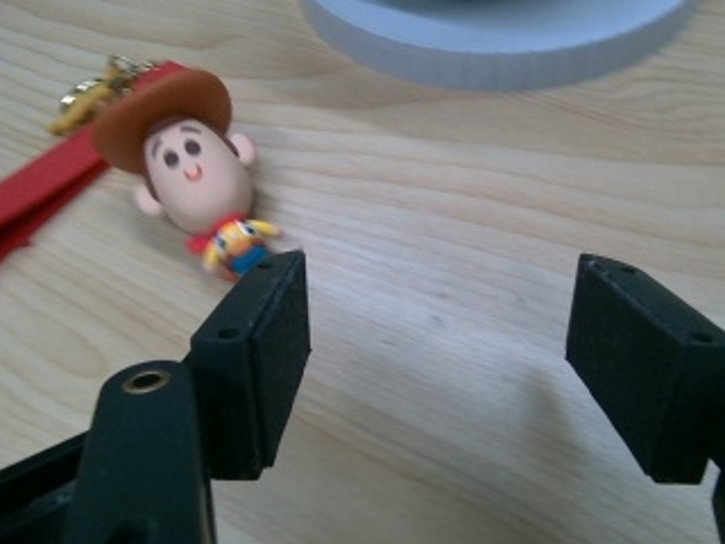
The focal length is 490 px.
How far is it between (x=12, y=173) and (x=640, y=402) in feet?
0.599

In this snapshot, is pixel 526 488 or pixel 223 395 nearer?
pixel 223 395

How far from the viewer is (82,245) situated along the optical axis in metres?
0.155

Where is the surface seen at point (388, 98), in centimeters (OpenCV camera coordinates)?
(0.9, -6.1, 17.2)

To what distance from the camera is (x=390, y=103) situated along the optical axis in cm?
17.1

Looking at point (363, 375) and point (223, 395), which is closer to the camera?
point (223, 395)

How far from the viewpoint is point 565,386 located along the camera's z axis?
115 millimetres

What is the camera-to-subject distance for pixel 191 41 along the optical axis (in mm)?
203

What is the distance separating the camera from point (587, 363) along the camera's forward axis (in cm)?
8.7

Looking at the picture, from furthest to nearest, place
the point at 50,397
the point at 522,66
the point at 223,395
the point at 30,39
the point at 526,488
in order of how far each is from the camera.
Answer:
the point at 30,39, the point at 522,66, the point at 50,397, the point at 526,488, the point at 223,395

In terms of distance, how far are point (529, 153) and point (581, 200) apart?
0.076ft

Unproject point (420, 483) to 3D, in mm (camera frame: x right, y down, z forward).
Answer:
(13, 47, 109)

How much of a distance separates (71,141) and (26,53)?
3.00 inches

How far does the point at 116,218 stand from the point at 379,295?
8.8 cm

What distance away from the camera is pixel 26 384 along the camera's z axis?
13.4cm

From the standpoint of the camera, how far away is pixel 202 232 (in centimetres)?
13.7

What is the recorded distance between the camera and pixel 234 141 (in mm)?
152

